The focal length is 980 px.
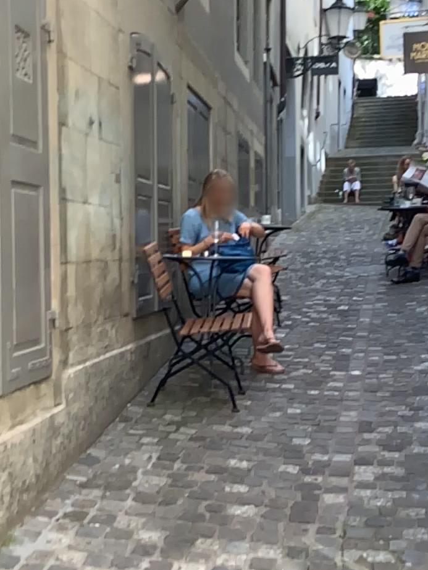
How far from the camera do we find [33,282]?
3743 mm

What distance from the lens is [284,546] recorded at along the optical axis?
135 inches

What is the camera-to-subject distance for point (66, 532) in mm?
3477

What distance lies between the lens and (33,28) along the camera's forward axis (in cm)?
374

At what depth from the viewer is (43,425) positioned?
3789mm

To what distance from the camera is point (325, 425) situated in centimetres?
486

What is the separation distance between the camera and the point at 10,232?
3486 mm

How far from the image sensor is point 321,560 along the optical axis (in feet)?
10.8

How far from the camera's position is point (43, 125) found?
3825 mm
